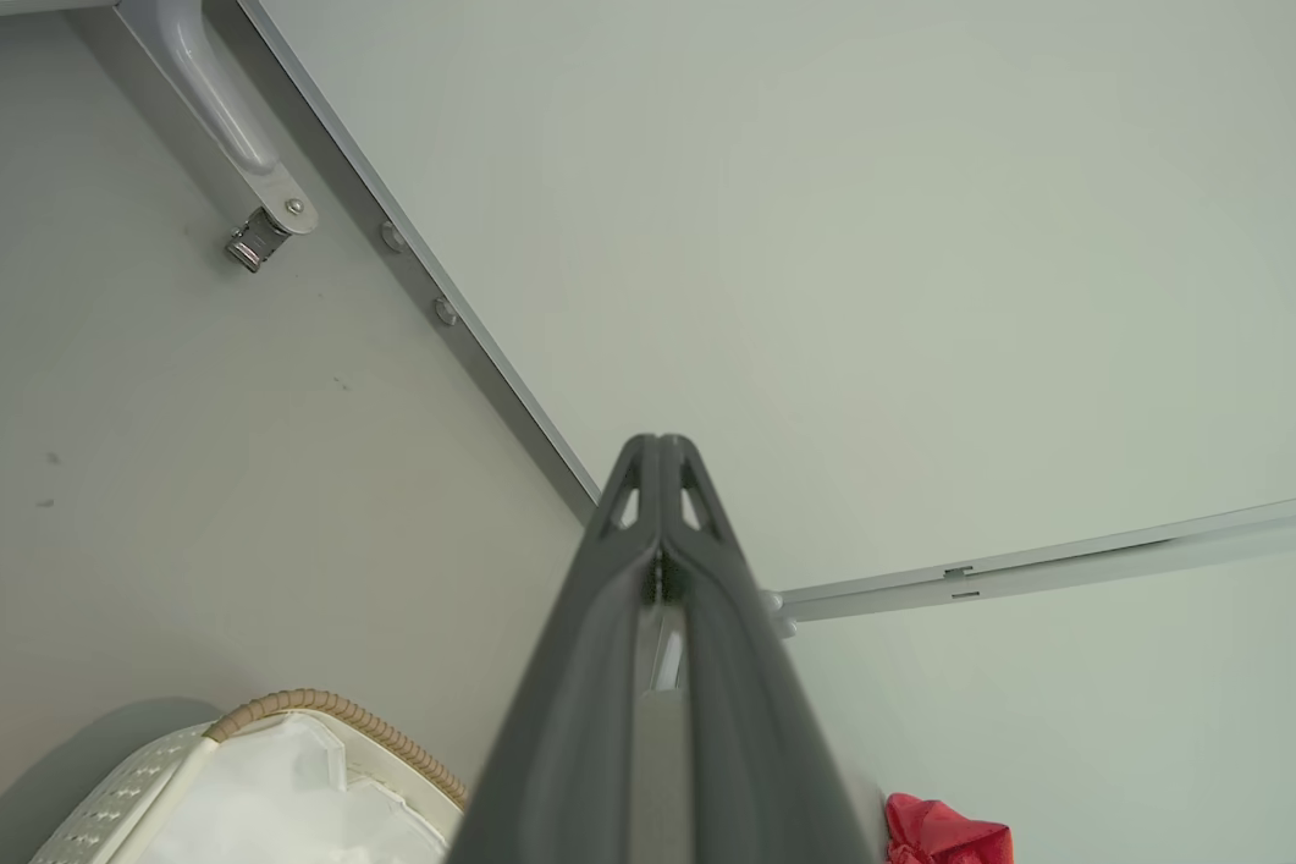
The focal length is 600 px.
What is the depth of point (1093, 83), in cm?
44.4
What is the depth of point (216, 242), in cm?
45.0
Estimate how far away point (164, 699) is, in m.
0.370
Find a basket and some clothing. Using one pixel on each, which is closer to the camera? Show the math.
Basket: at (226, 794), depth ≈ 31.7 cm
Clothing: at (946, 842), depth ≈ 55.1 cm
Depths: 31.7 < 55.1
Closer to the camera: basket
